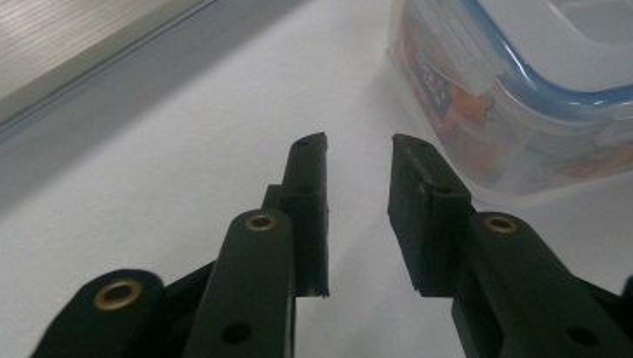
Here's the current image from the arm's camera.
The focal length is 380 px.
Question: How far from the camera would you say pixel x=583, y=178 is? In centimeters, please. No need to be exact. Leave out the unit.
Answer: 16

Question: For this image, determine the depth of pixel x=498, y=351. In centimeters, please. No need to be exact. Leave out the unit.
Answer: 6

Question: What's the 3D distance pixel x=162, y=214 to pixel x=7, y=172? In centimeters, please. No need to be exact. Leave out the unit.
Answer: 7

Question: Let me know the depth of pixel x=155, y=98. In centimeters, please. No need to be exact. Leave out the unit.
Answer: 19

Question: From the camera, how far is pixel x=7, y=172? In centimeters, please. No need to be exact. Leave out the unit.
Answer: 16

